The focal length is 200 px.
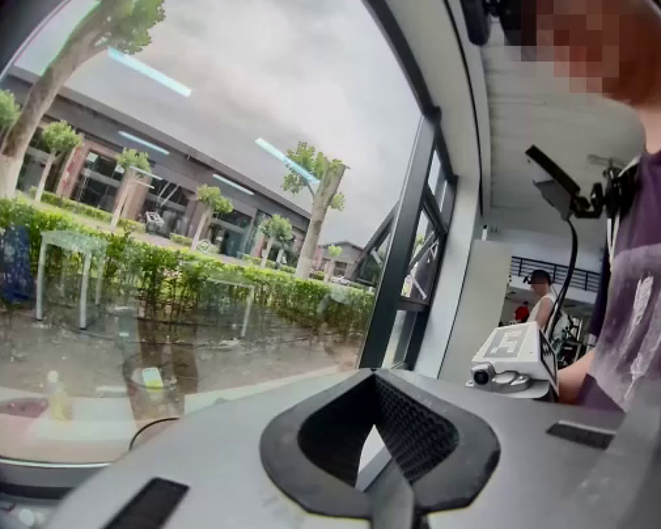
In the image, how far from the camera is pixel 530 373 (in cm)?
11.2

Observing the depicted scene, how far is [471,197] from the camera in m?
1.499

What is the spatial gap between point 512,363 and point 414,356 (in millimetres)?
1658

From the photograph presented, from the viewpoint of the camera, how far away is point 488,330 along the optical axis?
1.240 meters

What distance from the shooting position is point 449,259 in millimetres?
1523

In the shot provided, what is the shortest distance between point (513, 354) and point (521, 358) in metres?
0.013

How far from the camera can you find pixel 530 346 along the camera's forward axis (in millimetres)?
128

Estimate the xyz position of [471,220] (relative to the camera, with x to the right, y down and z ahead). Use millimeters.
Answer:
(1240, -415, 1470)

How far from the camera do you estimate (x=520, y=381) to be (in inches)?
4.49

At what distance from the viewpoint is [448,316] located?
143.5 cm

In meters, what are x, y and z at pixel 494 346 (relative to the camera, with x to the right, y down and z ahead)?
(0.195, 0.099, 0.177)

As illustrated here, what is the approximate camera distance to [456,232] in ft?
5.027

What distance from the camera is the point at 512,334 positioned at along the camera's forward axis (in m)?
0.167

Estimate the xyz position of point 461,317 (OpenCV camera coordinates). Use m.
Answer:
(1.090, 0.446, 1.397)
